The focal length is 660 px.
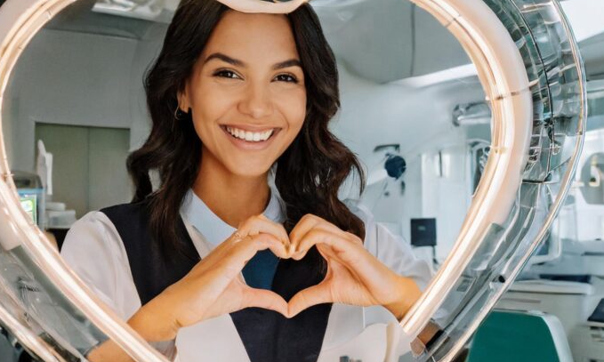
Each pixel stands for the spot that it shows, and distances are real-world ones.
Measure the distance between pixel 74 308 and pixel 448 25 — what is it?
0.63 m

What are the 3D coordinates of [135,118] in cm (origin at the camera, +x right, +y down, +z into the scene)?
(-20, -8, 79)

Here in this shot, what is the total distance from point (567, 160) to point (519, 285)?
6.12ft

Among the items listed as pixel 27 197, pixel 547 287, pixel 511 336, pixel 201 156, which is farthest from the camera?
pixel 547 287

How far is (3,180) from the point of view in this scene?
0.71 m

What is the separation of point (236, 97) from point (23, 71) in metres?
0.26

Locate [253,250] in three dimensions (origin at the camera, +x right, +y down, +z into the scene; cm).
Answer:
(-6, 9, 84)

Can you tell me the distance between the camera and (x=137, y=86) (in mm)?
788

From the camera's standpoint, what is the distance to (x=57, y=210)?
0.75 metres

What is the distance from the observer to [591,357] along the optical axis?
2.90 meters

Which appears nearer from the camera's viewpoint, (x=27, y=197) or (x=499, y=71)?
(x=27, y=197)

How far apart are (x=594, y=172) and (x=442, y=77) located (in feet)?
7.55

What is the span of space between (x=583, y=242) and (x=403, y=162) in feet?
7.41

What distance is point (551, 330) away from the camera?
7.45ft

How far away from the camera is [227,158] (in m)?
0.86

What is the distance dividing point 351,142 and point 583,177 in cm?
241

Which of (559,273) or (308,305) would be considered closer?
(308,305)

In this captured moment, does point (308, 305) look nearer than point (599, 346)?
Yes

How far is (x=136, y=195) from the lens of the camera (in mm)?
804

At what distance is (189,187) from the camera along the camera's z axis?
0.85 meters

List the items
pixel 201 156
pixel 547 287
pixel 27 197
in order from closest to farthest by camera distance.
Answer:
pixel 27 197
pixel 201 156
pixel 547 287

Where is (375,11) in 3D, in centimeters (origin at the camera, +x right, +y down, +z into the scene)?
(10, -24, 94)

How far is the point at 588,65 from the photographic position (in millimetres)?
2099
